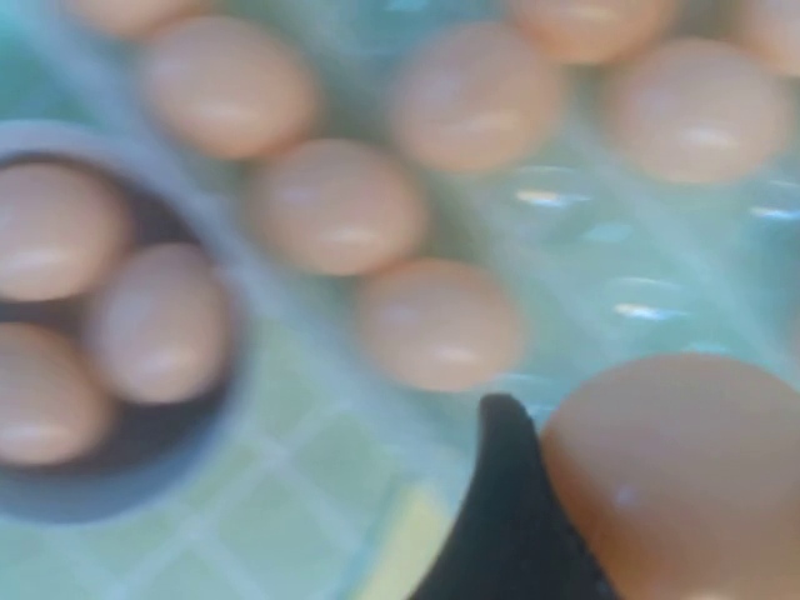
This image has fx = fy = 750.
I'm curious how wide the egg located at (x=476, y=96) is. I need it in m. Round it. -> 0.05 metres
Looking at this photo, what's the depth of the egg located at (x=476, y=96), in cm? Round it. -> 22 centimetres
